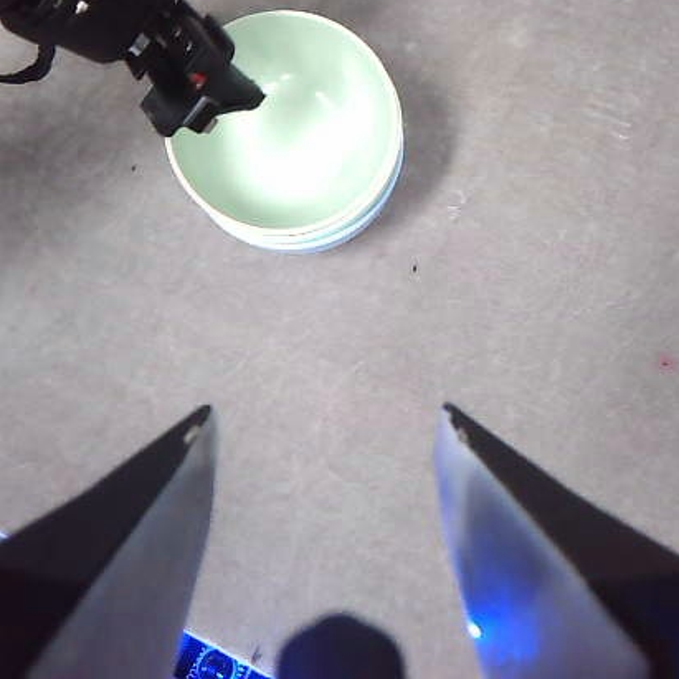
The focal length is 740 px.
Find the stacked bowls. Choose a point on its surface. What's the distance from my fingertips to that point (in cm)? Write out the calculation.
Where the fingertips would meet: at (328, 423), depth: about 13.4 cm
Stacked bowls: at (289, 134), depth: about 50.3 cm
Forward = object depth - fingertip depth = 50.3 - 13.4 = 36.9 cm
Right of the fingertips: about -2.6 cm
Down from the fingertips: about -12.4 cm
Distance = sqrt(forward^2 + right^2 + down^2) = sqrt(36.9^2 + (-2.6)^2 + (-12.4)^2) = 39.0 cm
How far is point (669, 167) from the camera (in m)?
0.479
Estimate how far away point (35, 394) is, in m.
0.488
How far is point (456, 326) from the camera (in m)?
0.466
